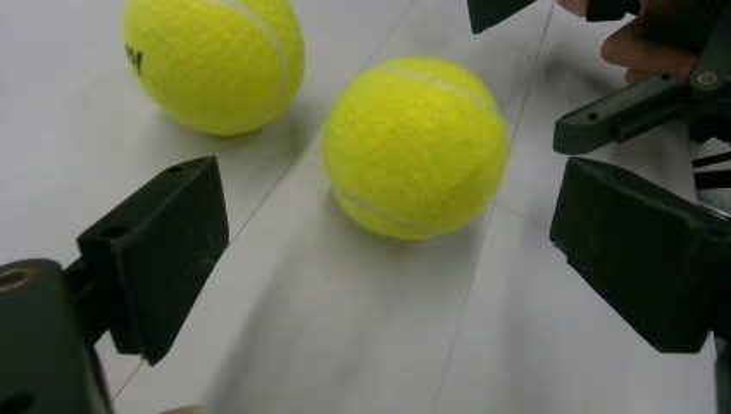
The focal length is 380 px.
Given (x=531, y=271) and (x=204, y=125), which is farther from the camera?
(x=531, y=271)

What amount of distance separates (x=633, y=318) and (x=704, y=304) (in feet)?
0.039

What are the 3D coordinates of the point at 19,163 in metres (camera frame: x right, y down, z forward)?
(-0.133, -0.017, 0.143)

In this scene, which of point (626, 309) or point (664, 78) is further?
point (664, 78)

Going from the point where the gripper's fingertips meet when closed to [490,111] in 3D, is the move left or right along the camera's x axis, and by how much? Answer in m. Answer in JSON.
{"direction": "right", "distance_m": 0.031}

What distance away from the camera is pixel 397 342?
0.136 meters

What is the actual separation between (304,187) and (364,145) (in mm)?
56

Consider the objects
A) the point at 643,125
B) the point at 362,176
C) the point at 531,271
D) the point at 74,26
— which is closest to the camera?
the point at 362,176

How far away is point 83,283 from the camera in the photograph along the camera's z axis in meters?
0.062

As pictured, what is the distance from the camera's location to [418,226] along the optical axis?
0.125 metres

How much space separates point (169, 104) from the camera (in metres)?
0.136

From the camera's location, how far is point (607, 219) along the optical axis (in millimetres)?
76

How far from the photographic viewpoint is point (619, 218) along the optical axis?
7.4 cm

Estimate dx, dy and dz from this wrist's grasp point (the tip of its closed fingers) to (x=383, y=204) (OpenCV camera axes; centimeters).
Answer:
(-0.4, -0.3, 0.8)

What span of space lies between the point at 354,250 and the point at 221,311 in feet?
0.177

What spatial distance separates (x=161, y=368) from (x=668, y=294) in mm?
133

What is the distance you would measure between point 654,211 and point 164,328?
3.65 inches

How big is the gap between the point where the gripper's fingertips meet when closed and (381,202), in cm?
1.0

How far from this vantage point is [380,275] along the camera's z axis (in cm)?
14.9

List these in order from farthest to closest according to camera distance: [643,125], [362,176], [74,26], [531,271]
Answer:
[74,26], [531,271], [643,125], [362,176]

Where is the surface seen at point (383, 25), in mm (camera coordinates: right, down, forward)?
(12, -119, 243)

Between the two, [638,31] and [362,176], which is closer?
[362,176]

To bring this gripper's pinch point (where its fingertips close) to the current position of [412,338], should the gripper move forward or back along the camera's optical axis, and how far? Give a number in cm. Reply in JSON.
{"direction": "forward", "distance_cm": 2.7}

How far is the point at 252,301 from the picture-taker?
5.26 inches

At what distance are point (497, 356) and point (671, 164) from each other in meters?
0.178

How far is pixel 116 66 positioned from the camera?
0.587 feet

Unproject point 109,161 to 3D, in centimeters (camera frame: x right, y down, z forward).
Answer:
(-10.4, -1.9, 15.1)
